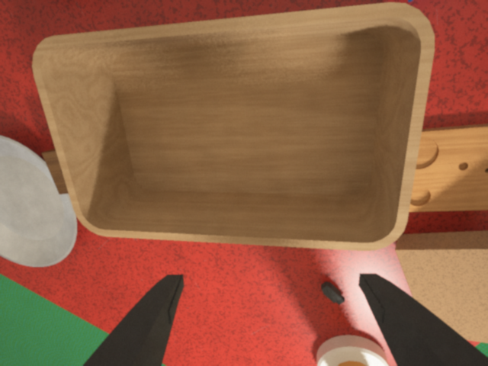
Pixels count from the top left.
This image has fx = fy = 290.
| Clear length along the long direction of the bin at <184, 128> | 26 cm |
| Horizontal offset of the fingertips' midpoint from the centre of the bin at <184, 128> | 6 cm |
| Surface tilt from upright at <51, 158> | 90 deg |
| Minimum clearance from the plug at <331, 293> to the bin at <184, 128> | 11 cm |
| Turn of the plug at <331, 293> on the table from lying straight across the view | 41 deg |
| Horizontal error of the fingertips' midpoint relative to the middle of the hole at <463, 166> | 16 cm |
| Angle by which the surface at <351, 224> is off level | 90 deg |
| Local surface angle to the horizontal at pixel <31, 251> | 30 deg |
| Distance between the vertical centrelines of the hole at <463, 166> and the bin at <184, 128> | 21 cm |
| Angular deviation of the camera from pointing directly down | 24 deg |
